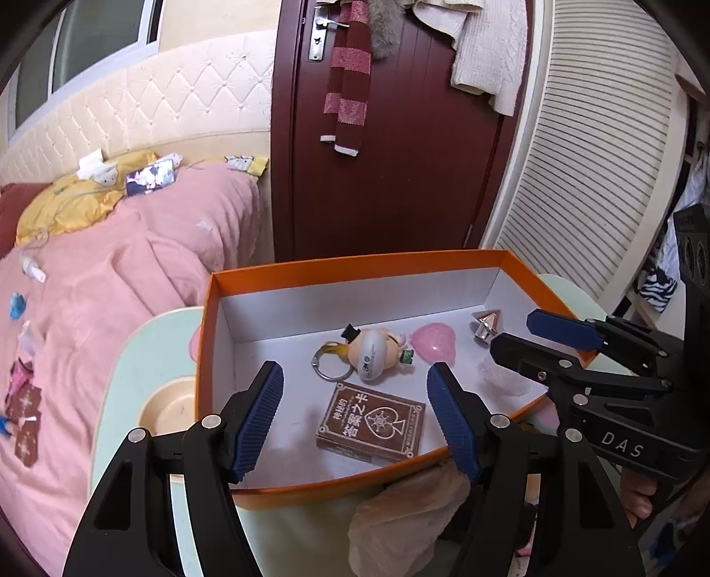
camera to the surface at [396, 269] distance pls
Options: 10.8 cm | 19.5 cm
19.5 cm
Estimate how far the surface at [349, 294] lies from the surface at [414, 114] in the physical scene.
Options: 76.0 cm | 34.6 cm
76.0 cm
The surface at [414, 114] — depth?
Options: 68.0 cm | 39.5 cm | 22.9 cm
68.0 cm
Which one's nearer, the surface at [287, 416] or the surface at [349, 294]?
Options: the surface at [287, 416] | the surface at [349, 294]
the surface at [287, 416]
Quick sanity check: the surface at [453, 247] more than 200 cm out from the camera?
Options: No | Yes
No
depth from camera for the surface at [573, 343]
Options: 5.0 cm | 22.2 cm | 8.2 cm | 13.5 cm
13.5 cm
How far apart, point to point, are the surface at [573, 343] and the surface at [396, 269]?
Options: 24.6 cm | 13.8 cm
13.8 cm
